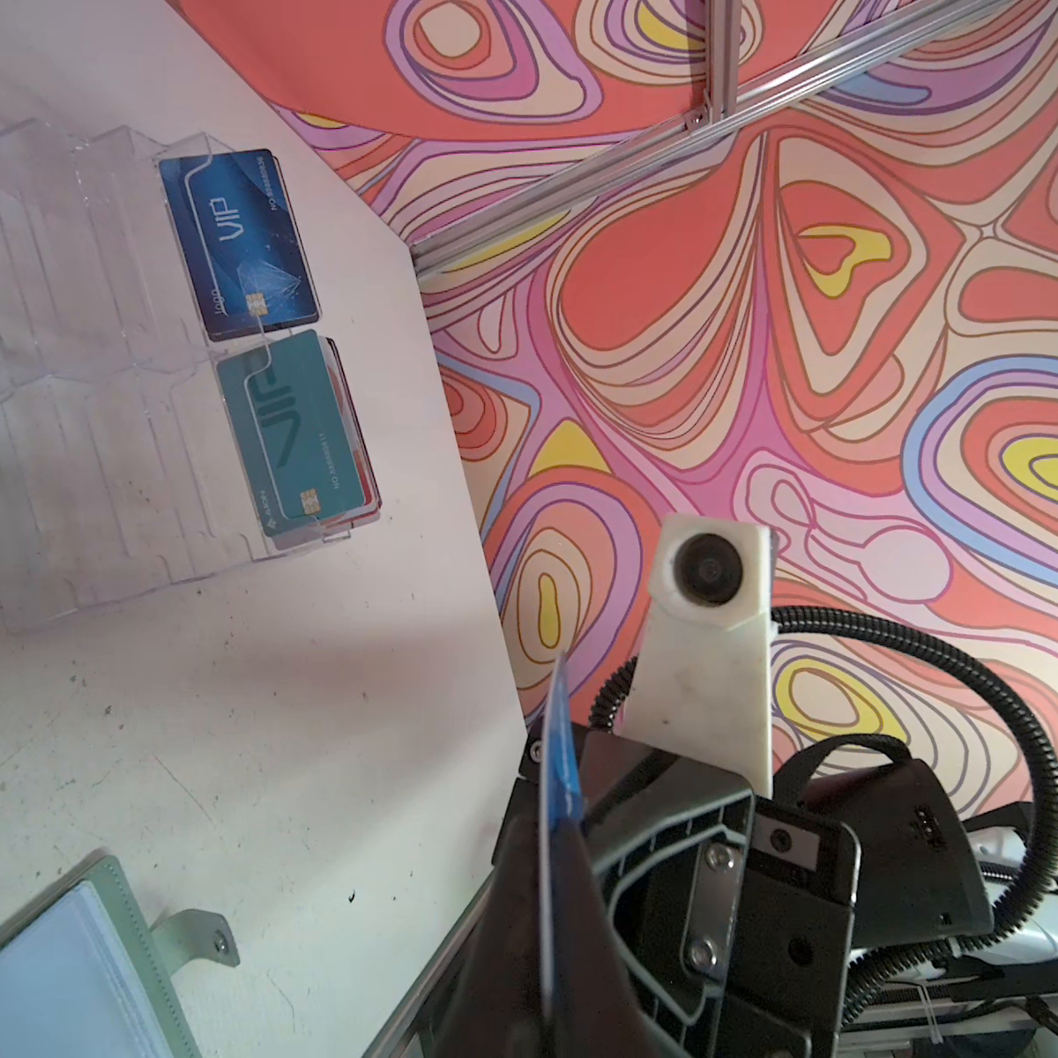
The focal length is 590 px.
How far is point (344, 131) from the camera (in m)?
0.656
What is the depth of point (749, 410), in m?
0.753
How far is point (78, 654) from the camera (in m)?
0.263
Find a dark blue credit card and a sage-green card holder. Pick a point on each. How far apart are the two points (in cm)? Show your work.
Dark blue credit card: at (242, 243), depth ≈ 30.5 cm
Sage-green card holder: at (35, 979), depth ≈ 21.7 cm
Offset across the image ≈ 29.3 cm
Depth offset = 30.5 - 21.7 = 8.8 cm
Straight-line distance = √(offset across the image² + depth offset²) = √(29.3² + 8.8²) = 30.6 cm
